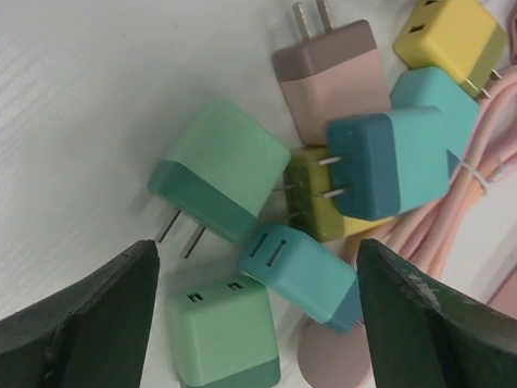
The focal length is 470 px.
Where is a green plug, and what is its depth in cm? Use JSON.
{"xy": [219, 314], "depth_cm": 18.4}
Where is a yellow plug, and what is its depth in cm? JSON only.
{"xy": [453, 38], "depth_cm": 22.4}
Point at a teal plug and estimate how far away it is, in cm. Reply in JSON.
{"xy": [216, 176], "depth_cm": 17.7}
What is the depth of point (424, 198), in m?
0.19
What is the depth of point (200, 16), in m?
0.20
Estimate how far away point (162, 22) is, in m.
0.19
